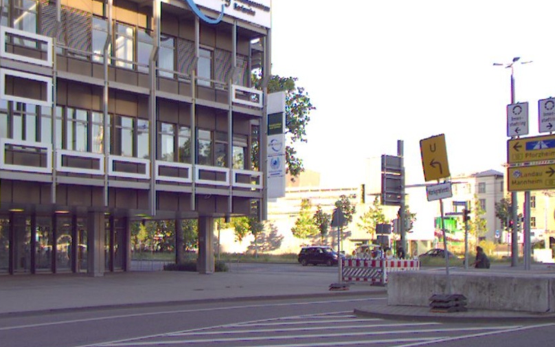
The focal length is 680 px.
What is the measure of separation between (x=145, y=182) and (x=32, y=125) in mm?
6837

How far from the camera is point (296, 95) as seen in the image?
49.7 m

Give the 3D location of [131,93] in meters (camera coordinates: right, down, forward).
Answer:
(-6.61, -3.48, 30.17)

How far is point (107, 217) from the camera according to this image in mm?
37052

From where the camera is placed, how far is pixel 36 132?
26209 mm

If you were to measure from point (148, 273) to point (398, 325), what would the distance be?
2075 centimetres

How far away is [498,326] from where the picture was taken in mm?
11806

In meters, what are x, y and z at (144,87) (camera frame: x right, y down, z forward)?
(-5.88, -3.63, 29.50)

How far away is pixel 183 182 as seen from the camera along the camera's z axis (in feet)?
102

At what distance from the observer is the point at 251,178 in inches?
1480

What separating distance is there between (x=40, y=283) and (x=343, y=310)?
1429 cm

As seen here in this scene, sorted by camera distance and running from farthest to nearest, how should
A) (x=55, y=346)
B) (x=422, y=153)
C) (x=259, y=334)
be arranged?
(x=422, y=153) → (x=259, y=334) → (x=55, y=346)

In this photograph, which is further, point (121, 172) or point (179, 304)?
point (121, 172)

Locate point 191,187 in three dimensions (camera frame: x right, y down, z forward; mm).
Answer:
(-4013, 587, 31337)

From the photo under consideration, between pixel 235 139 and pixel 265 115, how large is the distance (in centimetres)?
195

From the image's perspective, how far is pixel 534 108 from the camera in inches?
804

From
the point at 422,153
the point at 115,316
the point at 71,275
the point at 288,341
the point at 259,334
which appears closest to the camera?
the point at 288,341

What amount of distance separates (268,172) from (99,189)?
958 cm

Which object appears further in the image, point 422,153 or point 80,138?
point 80,138

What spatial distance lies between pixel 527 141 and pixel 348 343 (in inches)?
501

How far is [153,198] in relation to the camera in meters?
30.9

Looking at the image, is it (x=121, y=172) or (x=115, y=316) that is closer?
(x=115, y=316)

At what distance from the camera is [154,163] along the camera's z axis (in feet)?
97.3
